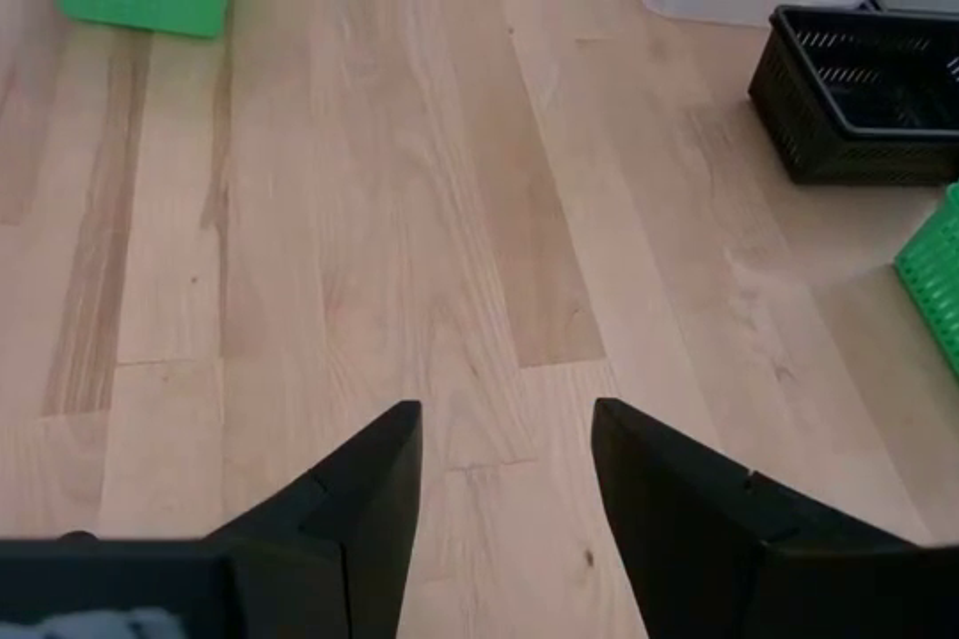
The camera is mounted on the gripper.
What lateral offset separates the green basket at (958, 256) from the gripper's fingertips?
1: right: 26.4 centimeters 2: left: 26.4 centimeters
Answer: 1
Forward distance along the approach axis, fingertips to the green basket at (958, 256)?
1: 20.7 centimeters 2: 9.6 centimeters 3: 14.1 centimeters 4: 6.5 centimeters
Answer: 1
